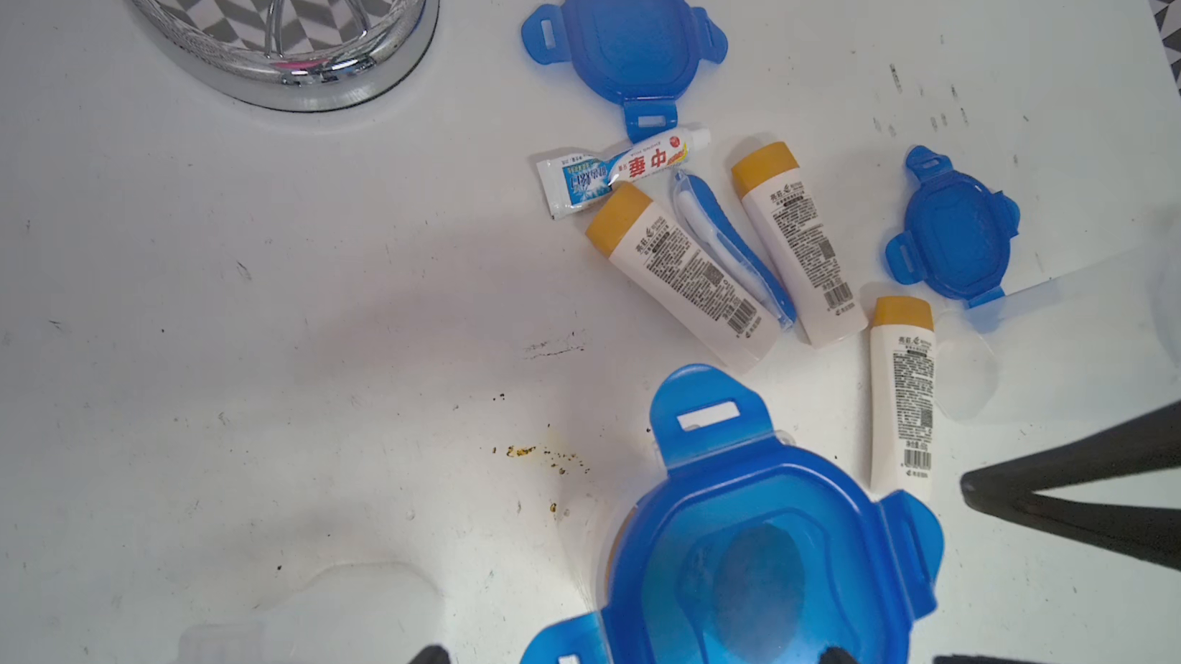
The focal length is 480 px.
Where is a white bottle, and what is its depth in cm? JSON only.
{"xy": [778, 202], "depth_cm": 29.2}
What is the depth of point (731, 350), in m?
0.277
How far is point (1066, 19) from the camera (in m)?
0.406
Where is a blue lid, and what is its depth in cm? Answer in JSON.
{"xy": [624, 29], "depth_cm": 29.3}
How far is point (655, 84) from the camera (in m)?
0.294
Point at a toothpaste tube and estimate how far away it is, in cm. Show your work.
Pixel: (581, 179)
Endpoints: (543, 191), (708, 141)
Apparent size = sqrt((708 - 543)^2 + (191 - 141)^2) = 172 px
Actual size ≈ 10.7 cm
Depth = focal length * actual size / apparent size = 480 * 10.7 / 172 = 29.9 cm
